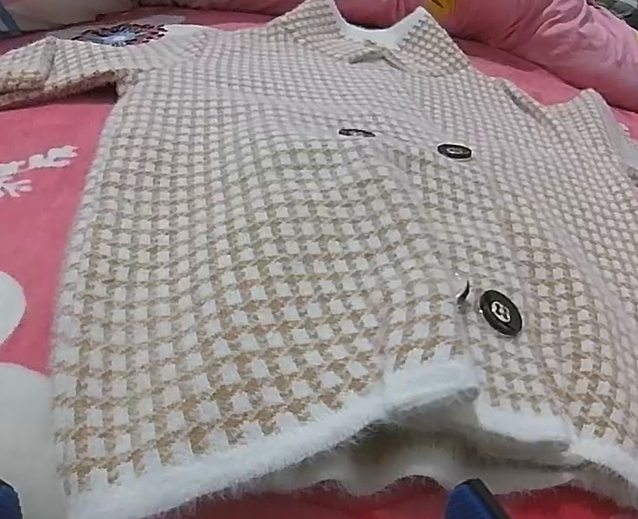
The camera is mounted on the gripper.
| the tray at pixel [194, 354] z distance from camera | Not found |
| the houndstooth coat at pixel [337, 245] depth | 10.2 inches |
